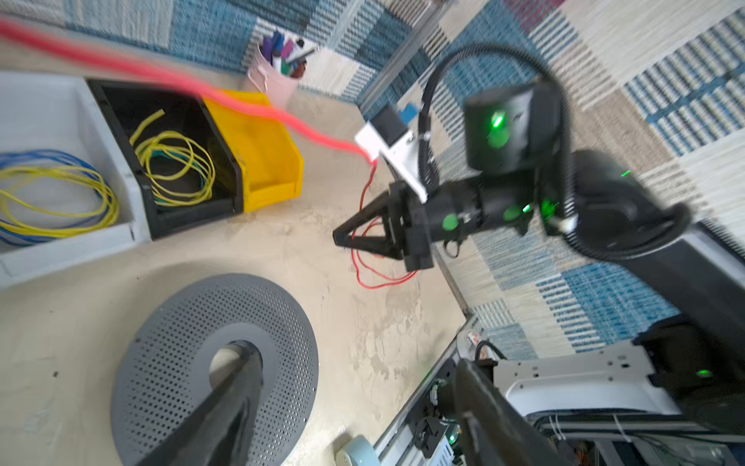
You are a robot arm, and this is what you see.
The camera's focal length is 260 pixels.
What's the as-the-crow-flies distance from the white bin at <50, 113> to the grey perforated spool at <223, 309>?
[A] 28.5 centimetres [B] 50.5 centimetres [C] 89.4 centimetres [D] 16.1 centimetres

A

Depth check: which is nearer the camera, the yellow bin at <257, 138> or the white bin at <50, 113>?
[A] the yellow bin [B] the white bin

B

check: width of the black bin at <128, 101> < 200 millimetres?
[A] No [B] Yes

B

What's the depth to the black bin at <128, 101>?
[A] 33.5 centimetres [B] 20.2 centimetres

A

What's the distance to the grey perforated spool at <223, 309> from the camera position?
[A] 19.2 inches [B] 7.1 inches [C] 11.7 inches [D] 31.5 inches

C

